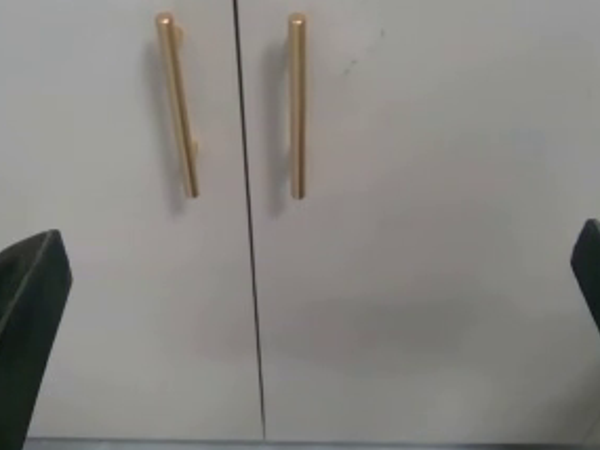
Measured from the camera, the closer of the cabinet doors @ x=232, y=167 and pixel x=432, y=366 is the cabinet doors @ x=232, y=167.
Pixel x=76, y=70 is at a depth of 47 centimeters.
The 3D distance between pixel x=432, y=366 and pixel x=531, y=144 comes to 30 centimeters.
The distance from the camera to pixel x=104, y=415 is 80 centimeters.
